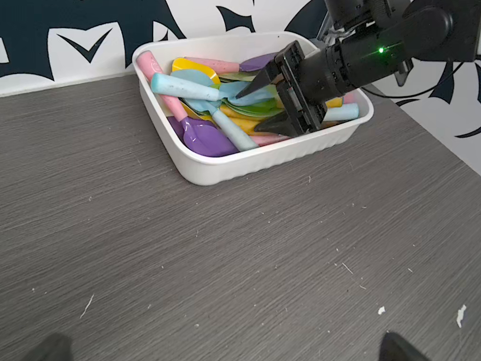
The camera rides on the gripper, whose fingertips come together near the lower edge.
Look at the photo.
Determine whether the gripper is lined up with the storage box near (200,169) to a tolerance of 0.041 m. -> no
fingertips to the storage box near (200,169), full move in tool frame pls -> 0.021 m left, 0.088 m down and 0.296 m forward
